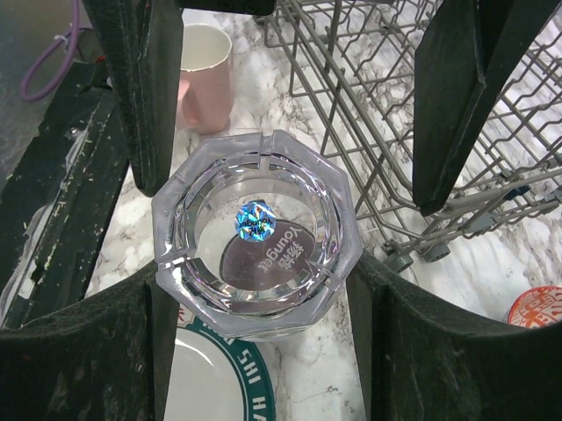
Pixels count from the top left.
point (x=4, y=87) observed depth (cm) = 47.1
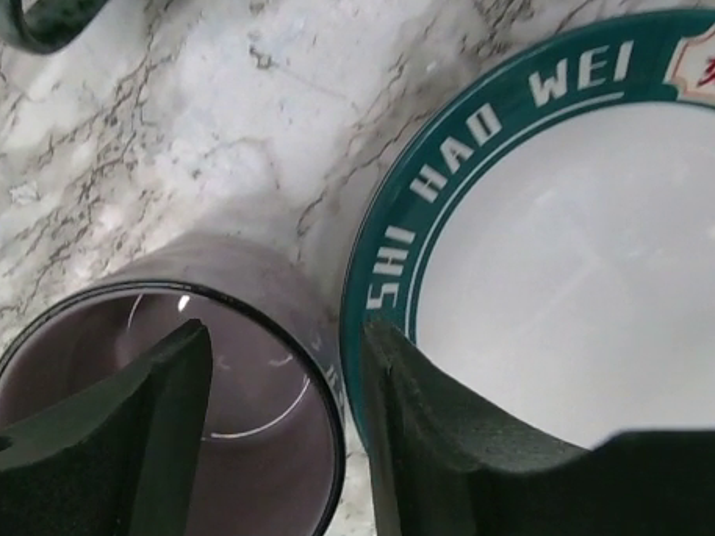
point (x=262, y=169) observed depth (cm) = 21.6
